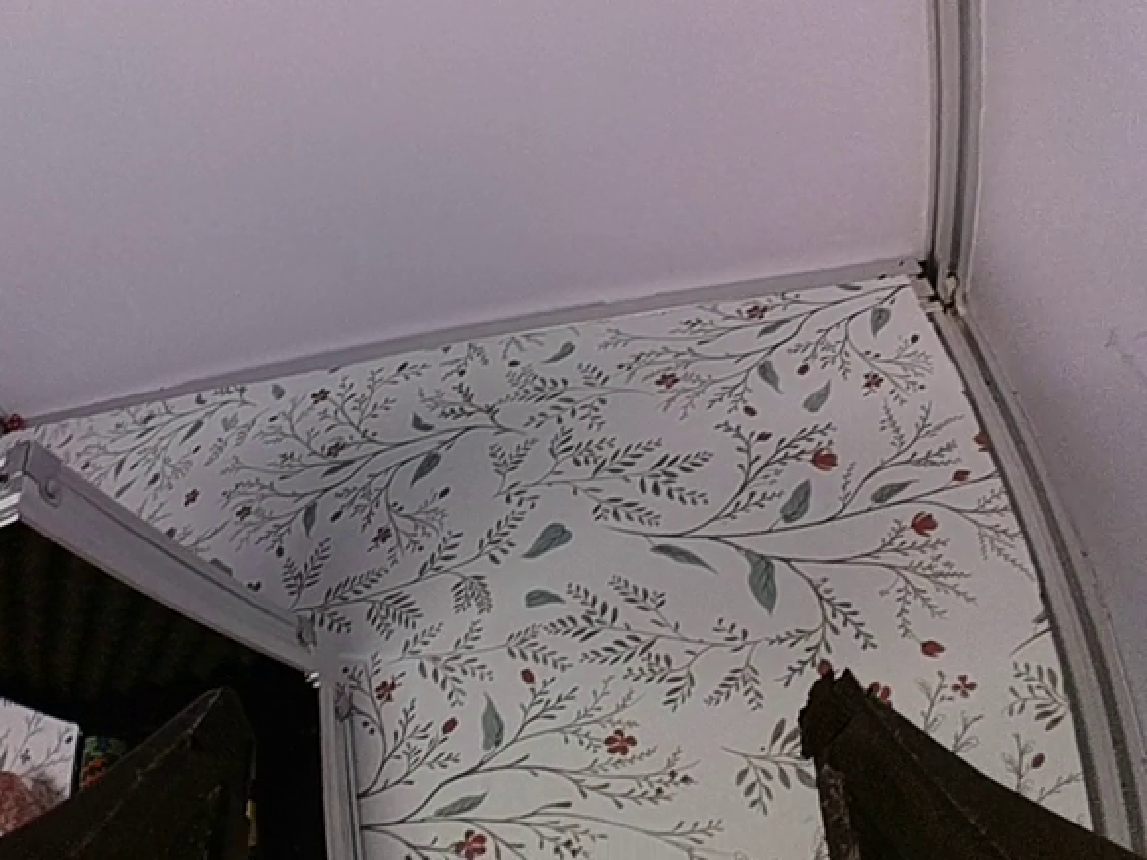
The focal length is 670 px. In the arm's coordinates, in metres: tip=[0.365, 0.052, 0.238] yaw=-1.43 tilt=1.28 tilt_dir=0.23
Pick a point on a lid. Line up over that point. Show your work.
Lid: at (105, 533)
Going straight down, the gripper lands: below the picture
Error right in the picture ≈ -0.171 m
Error up in the picture ≈ 0.088 m
Picture right, in the arm's axes = (cos(yaw), sin(yaw)) = (cos(-1.43), sin(-1.43)) = (0.140, -0.990)
Picture up, in the arm's axes = (-sin(yaw), cos(yaw)) = (0.990, 0.140)
Move = error right · picture right + error up · picture up = -0.171 · (0.140, -0.990) + 0.088 · (0.990, 0.140) = (0.063, 0.182) m
Goal = tip + move = (0.365, 0.052) + (0.063, 0.182) = (0.428, 0.234) m
Length of the move = √(0.063² + 0.182²) = 0.193 m
Lined up before moving (within 0.02 m)? 0.193 ≥ 0.02, so no
